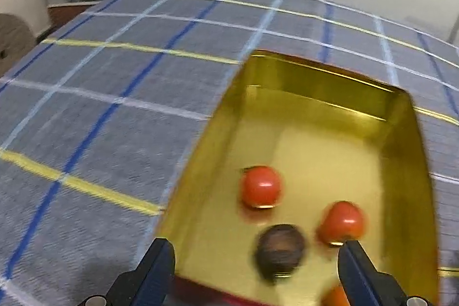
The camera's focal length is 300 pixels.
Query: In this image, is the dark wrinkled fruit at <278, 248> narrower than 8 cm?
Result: yes
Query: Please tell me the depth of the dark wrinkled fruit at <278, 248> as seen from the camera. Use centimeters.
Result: around 18.4 cm
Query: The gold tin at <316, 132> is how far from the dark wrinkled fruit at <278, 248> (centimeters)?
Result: around 14.1 cm
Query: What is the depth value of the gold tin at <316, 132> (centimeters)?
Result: around 28.8 cm
